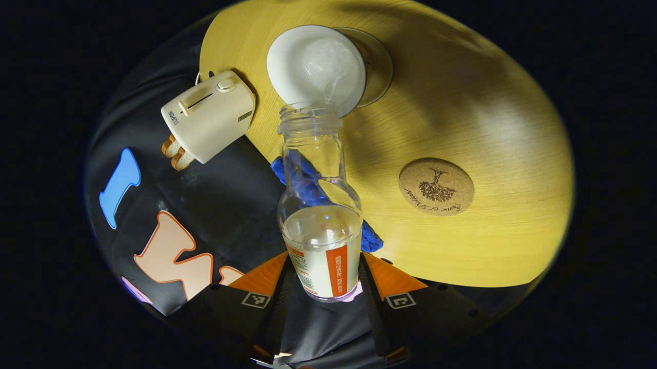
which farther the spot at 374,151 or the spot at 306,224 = The spot at 374,151.
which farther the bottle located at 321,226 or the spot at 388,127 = The spot at 388,127.
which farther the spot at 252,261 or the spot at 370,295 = The spot at 252,261.
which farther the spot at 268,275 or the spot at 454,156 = The spot at 454,156.
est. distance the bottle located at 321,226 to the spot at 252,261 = 17.1 in.
